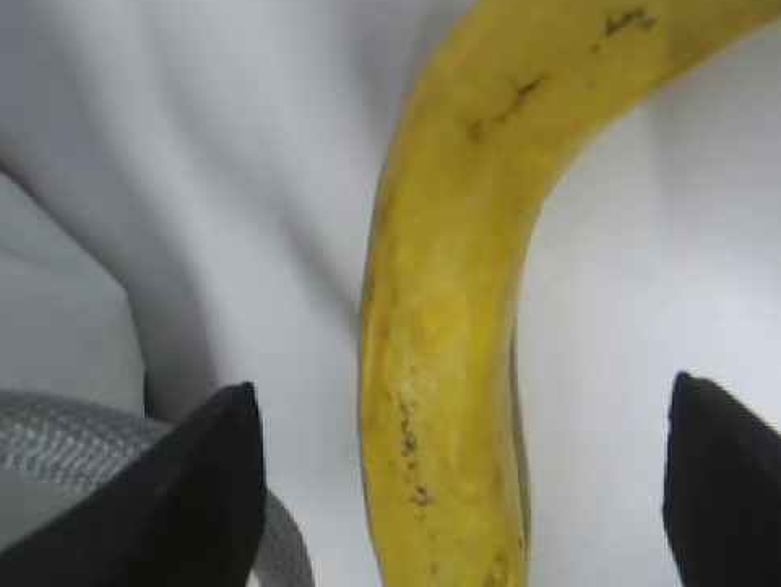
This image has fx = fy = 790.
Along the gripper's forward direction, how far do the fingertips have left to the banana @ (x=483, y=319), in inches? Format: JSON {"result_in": 1.7}
